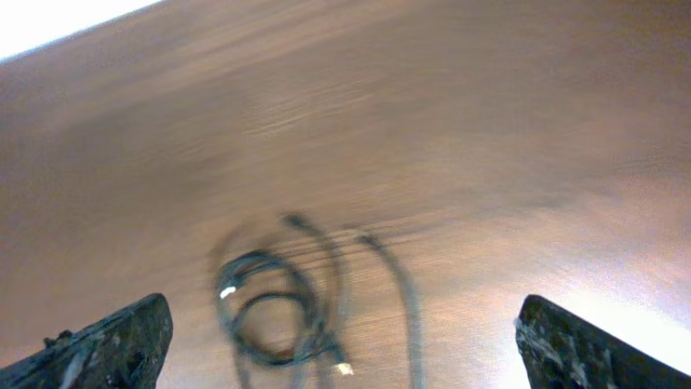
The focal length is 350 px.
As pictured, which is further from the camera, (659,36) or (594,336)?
(659,36)

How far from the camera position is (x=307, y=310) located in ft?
1.274

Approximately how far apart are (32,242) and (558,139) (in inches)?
26.35

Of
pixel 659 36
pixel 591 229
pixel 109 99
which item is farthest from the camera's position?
pixel 109 99

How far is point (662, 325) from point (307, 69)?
1.516 feet

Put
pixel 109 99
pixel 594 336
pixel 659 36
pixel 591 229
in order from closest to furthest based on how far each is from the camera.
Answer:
pixel 594 336
pixel 591 229
pixel 659 36
pixel 109 99

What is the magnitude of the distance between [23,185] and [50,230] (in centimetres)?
8.6

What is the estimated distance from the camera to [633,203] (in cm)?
35.2

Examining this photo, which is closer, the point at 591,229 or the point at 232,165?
the point at 591,229

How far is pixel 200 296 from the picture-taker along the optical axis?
413 millimetres

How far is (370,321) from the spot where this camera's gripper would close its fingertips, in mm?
300

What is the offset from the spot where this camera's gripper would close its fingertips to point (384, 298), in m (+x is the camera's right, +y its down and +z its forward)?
(0.046, 0.079, 0.282)

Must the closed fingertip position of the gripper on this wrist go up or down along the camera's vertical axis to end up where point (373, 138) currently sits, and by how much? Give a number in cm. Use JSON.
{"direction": "up", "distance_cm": 9.8}

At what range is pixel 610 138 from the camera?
0.367 metres

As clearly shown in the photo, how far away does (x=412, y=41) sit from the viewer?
427mm

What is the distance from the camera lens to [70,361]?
0.206 ft

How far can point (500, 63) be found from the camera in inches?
15.88

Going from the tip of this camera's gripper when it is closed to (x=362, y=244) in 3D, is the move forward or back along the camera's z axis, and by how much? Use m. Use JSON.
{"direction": "forward", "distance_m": 0.297}

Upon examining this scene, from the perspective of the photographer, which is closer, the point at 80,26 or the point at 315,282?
the point at 315,282

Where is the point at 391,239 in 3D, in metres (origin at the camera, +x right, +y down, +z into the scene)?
(0.054, 0.051, 0.387)

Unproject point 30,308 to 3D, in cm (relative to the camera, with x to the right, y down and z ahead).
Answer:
(-40.3, 14.9, 44.9)

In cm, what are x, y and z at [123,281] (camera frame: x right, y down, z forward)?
(-27.3, 11.0, 43.3)

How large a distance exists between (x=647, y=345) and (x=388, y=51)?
1.332 ft

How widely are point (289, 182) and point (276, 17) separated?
0.227 m

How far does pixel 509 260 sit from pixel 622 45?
0.888 feet

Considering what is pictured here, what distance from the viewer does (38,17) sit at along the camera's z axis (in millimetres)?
481

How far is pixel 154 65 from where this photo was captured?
1.598ft
